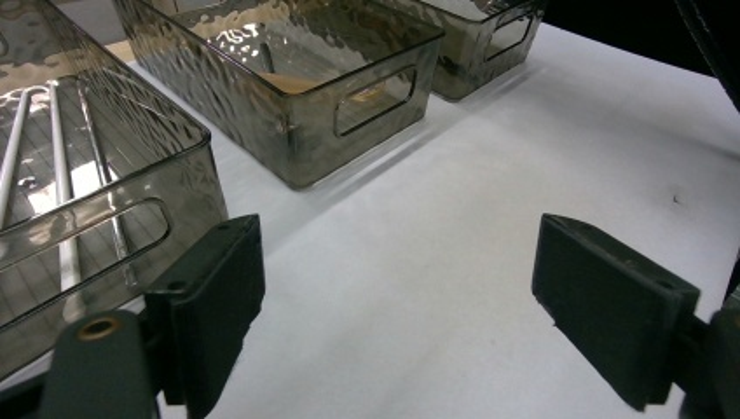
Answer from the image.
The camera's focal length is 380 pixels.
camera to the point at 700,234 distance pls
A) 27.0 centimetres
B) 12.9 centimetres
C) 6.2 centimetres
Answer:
A) 27.0 centimetres
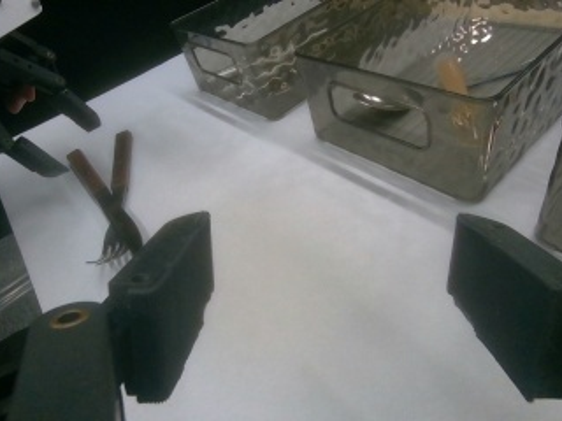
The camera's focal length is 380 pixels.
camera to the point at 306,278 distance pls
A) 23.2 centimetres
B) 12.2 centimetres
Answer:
A) 23.2 centimetres
